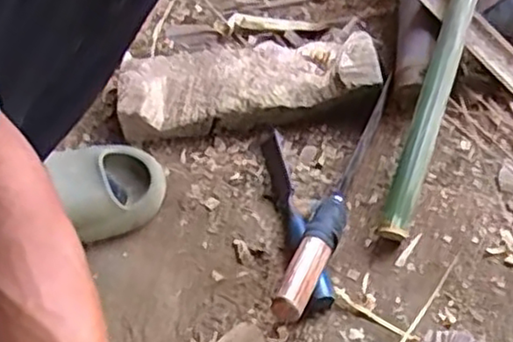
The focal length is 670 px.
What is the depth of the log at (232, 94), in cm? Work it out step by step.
Edge pixels: (116, 104), (381, 69)
Actual size ≈ 31.0 cm
Size in pixels = √((381 − 116)² + (104 − 69)²) = 267 px
Distance from the camera = focal length × actual size / size in pixels = 670 × 31.0 / 267 = 77.8 cm
